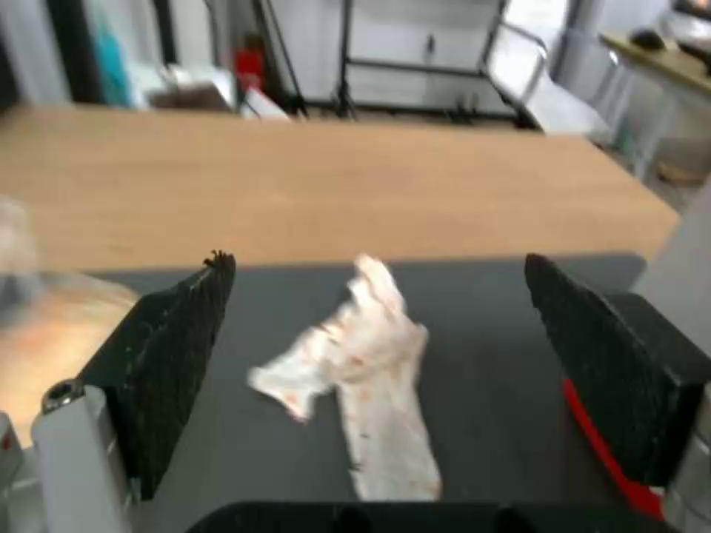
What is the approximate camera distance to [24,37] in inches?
20.34

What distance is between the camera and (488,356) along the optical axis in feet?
0.847

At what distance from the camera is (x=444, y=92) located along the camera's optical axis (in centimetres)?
291.2

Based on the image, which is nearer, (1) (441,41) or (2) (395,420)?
(2) (395,420)

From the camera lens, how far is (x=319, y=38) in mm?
2577

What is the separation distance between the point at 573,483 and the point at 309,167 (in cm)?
32.1

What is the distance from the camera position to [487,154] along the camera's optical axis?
0.501m

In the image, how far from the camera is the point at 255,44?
2.429 m

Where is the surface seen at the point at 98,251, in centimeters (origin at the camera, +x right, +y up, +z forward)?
(-19.8, 0.8, 27.4)

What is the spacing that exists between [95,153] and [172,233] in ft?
0.485

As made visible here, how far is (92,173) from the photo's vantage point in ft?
1.124

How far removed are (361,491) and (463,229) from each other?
23.7 centimetres

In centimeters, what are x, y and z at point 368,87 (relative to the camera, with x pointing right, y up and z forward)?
(8.5, 102.2, 277.7)

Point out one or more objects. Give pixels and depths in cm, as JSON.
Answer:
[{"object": "crumpled white tissue", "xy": [364, 363], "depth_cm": 22.1}]

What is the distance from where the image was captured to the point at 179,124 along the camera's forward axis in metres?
0.433

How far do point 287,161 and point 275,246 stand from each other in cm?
12.9

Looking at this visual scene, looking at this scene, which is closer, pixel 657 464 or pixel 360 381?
pixel 657 464

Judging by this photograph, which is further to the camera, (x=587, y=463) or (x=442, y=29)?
(x=442, y=29)
